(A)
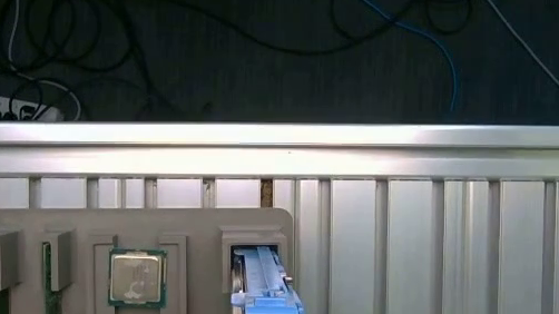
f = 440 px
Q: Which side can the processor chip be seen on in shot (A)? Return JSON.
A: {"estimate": "left"}
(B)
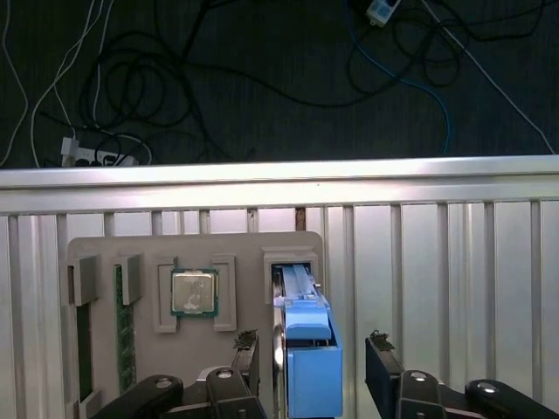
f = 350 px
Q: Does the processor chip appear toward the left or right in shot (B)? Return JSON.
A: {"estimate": "left"}
